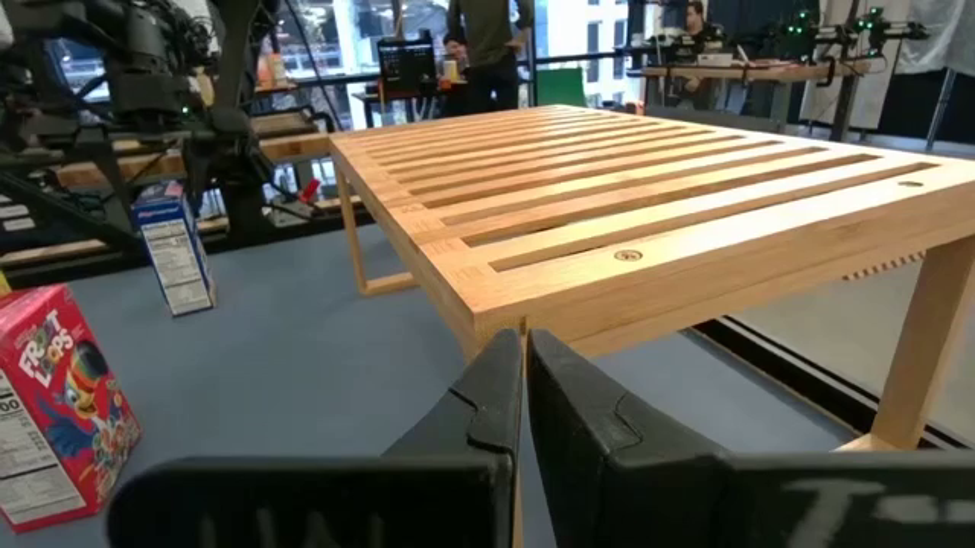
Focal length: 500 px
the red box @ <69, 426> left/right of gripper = left
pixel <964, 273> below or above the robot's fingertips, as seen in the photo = above
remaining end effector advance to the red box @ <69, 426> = 13.8 cm
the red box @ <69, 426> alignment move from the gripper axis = left: 25.1 cm; down: 12.8 cm
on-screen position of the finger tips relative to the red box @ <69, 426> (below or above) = above
